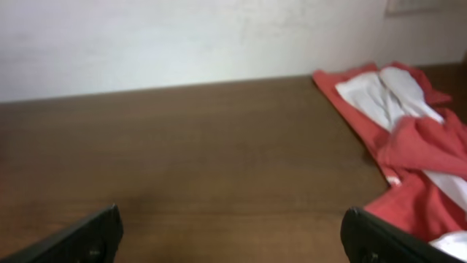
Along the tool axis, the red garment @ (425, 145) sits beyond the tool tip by 22.6 centimeters.
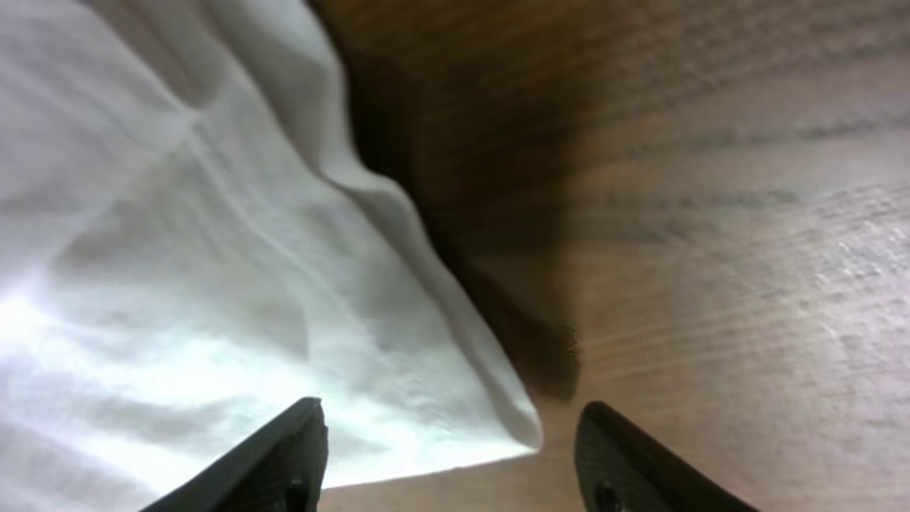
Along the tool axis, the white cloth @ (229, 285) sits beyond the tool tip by 2.5 centimeters.
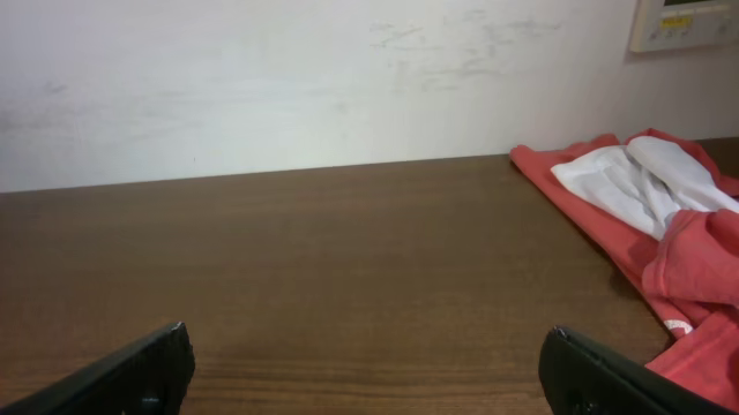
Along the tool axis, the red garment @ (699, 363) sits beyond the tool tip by 11.9 centimeters.
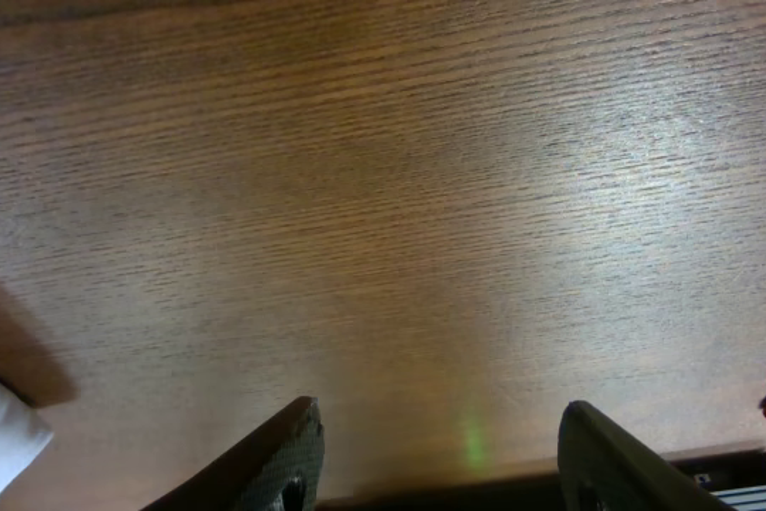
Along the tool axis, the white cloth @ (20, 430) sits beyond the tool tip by 8.4 centimeters.
